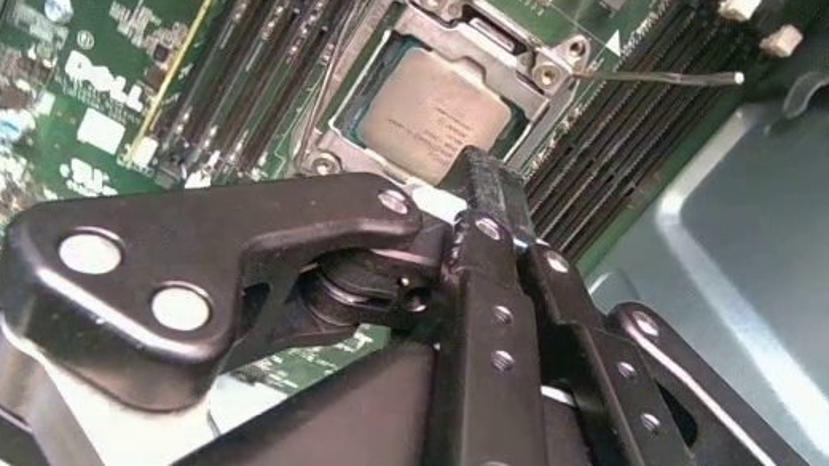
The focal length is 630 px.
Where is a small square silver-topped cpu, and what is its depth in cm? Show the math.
Position in the image: (434, 107)
Endpoints: (383, 83), (485, 149)
Span in pixels = √((485 - 383)² + (149 - 83)²) = 121 px
Real span ≈ 4.3 cm
Distance = focal length × real span / span in pixels = 630 × 4.3 / 121 = 22.4 cm
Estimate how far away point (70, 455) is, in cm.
6.5
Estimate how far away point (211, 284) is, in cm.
7.3
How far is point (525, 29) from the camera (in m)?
0.213
